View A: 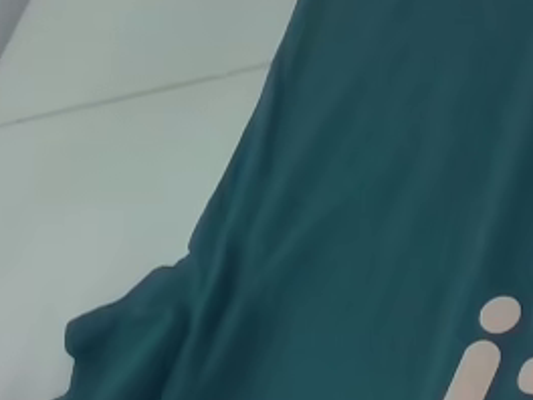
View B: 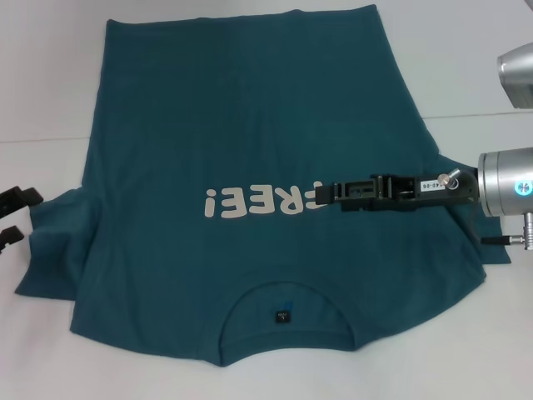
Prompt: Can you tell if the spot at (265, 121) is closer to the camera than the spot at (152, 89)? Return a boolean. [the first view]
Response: true

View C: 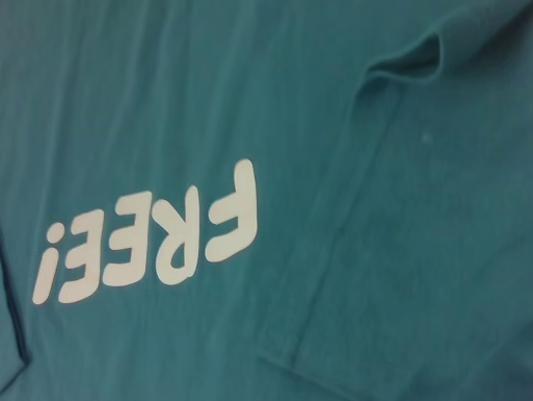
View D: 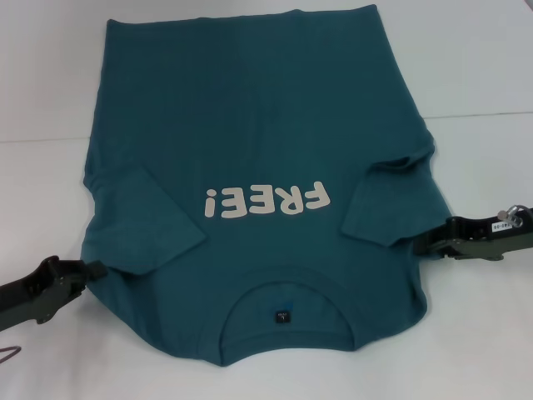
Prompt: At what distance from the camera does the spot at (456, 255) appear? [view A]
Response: 43.5 centimetres

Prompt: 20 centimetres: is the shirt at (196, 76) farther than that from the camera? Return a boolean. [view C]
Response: true

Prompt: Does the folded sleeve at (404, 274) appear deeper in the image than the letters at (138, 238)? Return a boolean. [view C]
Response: false

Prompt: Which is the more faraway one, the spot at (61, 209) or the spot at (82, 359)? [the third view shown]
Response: the spot at (61, 209)

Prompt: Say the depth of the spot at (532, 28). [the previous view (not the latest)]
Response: 23.3 centimetres

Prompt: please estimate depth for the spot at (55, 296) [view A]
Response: 63.3 centimetres

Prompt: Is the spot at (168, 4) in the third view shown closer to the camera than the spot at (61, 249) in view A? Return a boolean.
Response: true

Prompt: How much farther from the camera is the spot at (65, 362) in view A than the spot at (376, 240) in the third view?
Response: 33.6 centimetres

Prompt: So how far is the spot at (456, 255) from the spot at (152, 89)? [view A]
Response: 28.6 centimetres

